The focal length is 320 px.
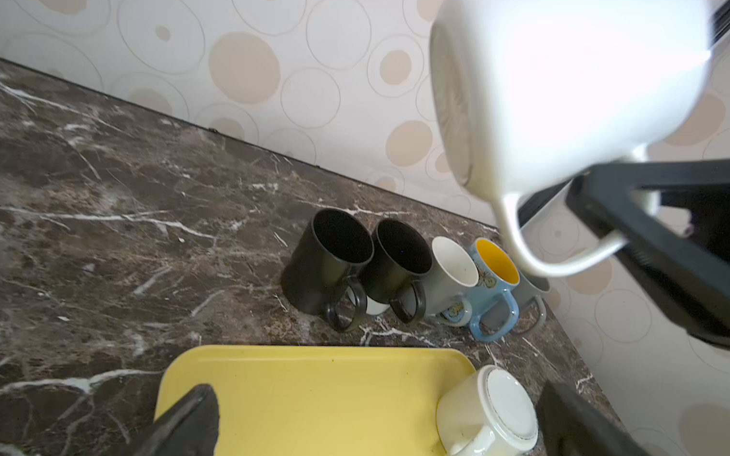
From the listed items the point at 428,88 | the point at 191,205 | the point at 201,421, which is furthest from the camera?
the point at 428,88

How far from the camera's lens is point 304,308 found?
1.290 ft

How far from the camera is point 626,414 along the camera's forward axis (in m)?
0.635

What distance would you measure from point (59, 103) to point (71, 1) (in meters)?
0.124

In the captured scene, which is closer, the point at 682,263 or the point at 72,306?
the point at 682,263

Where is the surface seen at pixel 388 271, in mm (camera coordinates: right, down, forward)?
(29, 48, 390)

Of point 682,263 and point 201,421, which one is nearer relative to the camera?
point 201,421

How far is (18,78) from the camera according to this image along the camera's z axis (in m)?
0.410

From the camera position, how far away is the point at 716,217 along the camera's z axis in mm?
140

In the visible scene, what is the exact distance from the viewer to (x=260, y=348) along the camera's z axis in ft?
1.072

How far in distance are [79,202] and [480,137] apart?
16.05 inches

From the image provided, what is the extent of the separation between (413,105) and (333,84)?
0.528ft

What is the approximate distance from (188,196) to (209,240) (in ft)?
0.228

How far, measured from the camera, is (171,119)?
1.645 feet

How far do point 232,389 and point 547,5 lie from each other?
1.110ft

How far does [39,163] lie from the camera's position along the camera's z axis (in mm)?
355

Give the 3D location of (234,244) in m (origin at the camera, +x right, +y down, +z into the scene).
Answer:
(-0.162, 0.019, 0.413)

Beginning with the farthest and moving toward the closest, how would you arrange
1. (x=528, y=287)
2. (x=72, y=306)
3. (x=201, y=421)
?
(x=528, y=287)
(x=72, y=306)
(x=201, y=421)

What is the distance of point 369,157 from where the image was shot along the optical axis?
2.242 feet

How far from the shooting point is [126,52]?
1.544 feet

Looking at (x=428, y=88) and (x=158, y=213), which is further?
(x=428, y=88)

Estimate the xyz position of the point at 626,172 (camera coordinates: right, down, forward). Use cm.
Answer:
(11.0, -2.2, 13.1)

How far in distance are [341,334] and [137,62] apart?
18.41 inches
